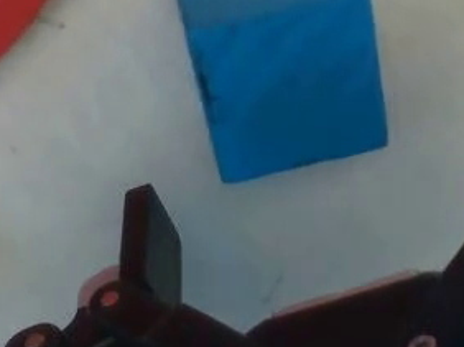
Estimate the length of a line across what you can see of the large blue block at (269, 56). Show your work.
True span ≈ 4.8 cm
Edges: (195, 75), (374, 30)
Apparent span = √((374 - 195)² + (75 - 30)²) = 185 px
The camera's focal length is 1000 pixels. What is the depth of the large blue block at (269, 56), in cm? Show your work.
Distance = focal length · true span / apparent span = 1000 · 4.8 / 185 = 25.9 cm
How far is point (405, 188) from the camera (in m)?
0.35
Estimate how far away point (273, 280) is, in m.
0.37
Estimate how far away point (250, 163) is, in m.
0.28
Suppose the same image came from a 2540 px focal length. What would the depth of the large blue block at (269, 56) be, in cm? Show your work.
Distance = focal length · true span / apparent span = 2540 · 4.8 / 185 = 65.9 cm
